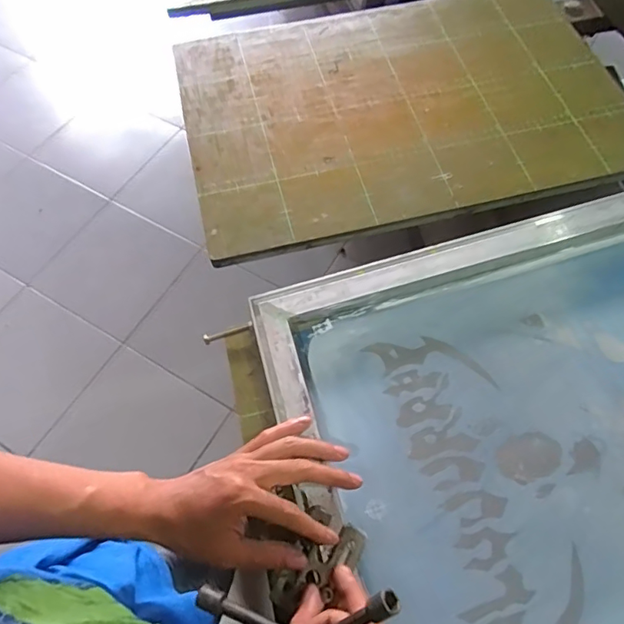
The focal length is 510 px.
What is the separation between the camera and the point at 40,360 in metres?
1.558

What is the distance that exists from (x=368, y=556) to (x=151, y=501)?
7.46 inches

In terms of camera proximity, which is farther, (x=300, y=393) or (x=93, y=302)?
(x=93, y=302)

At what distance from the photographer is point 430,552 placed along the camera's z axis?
442mm

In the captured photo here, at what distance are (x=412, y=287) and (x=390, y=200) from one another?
0.130 m

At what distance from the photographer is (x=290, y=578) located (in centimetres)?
42.0

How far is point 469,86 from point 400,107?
106 millimetres

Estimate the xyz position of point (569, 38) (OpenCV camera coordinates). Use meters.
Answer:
(0.387, -0.411, 0.756)

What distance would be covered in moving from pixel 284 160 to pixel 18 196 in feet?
5.038

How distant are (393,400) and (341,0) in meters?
0.731

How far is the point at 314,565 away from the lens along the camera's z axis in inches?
16.47

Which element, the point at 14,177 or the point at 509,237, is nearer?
the point at 509,237

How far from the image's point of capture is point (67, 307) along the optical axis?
1.640 metres

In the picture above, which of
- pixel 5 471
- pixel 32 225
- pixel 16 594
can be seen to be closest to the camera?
pixel 16 594

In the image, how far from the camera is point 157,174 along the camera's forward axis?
1789mm

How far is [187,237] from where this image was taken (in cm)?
168.6

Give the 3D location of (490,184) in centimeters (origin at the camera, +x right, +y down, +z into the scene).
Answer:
(22.1, -15.8, 62.7)

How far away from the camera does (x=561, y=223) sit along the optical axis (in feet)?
1.764

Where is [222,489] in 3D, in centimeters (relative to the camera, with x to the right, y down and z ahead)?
(-7.0, 13.9, 40.4)

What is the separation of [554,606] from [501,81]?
24.79 inches

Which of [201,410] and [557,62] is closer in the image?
[557,62]

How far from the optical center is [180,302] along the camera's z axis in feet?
5.201

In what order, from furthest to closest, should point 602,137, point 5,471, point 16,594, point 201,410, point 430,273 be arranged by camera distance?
1. point 201,410
2. point 602,137
3. point 430,273
4. point 5,471
5. point 16,594
